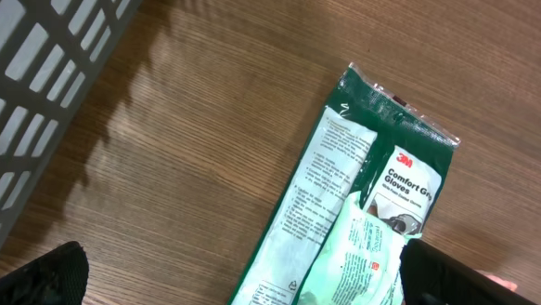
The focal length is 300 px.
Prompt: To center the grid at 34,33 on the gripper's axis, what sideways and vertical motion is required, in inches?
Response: 3.7 in to the left; 2.4 in up

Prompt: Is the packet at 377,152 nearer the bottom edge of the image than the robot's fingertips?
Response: no

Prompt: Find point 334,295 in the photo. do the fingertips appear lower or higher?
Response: higher

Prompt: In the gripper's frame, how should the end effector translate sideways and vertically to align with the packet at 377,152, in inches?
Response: 4.7 in to the right; 1.8 in down

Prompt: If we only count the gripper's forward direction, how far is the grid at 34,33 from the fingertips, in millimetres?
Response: 73 mm

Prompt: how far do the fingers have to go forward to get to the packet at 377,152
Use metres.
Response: 0.171 m

